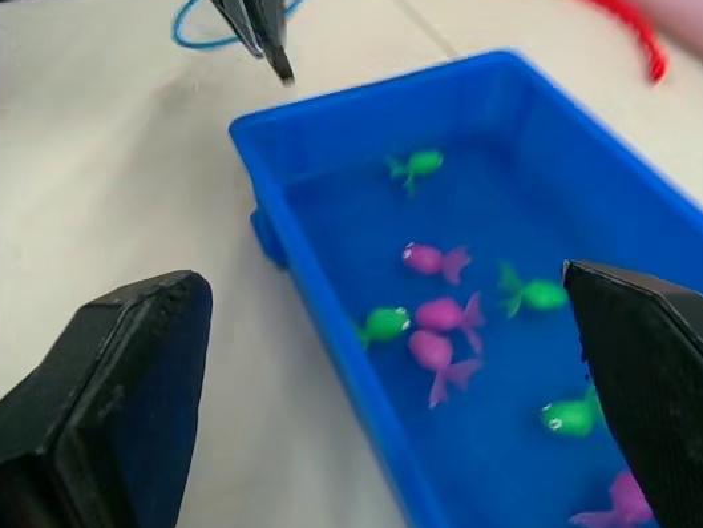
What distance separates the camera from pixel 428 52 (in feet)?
1.631

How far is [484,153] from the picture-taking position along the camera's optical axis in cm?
37.0

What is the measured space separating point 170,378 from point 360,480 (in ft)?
0.631

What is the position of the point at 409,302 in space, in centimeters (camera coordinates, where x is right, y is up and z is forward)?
(3.2, -2.1, 29.0)

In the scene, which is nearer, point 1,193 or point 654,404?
point 654,404

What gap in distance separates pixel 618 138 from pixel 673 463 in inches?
10.09

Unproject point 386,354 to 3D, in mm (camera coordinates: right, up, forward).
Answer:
(18, -46, 270)

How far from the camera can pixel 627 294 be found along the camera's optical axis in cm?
7.7

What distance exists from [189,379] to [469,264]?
0.245 m

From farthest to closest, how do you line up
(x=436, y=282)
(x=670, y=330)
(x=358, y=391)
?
(x=436, y=282)
(x=358, y=391)
(x=670, y=330)

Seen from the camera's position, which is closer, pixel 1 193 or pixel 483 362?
pixel 483 362

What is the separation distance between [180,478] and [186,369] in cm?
1.6

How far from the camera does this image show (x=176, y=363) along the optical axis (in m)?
0.075

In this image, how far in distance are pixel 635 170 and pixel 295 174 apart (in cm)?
19.4

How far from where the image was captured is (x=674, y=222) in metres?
0.255

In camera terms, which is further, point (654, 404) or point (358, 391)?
point (358, 391)

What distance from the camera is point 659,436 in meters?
0.070

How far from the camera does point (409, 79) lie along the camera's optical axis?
0.322 meters

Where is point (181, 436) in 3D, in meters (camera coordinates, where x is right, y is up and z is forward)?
(-0.025, -0.025, 0.077)

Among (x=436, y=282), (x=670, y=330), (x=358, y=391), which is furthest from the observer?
(x=436, y=282)

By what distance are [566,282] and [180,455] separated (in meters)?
0.074

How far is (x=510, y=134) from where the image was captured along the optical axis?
35.6 cm

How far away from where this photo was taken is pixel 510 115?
13.77 inches
